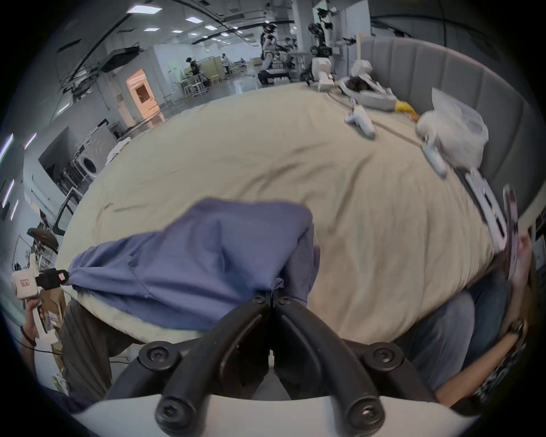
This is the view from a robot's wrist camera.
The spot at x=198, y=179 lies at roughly 312 mm from the camera.
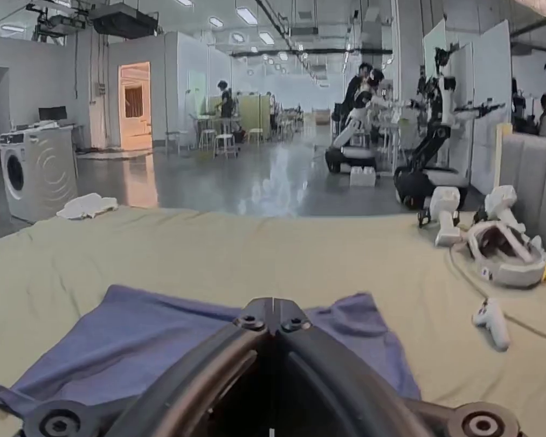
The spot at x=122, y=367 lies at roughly 468 mm from the camera.
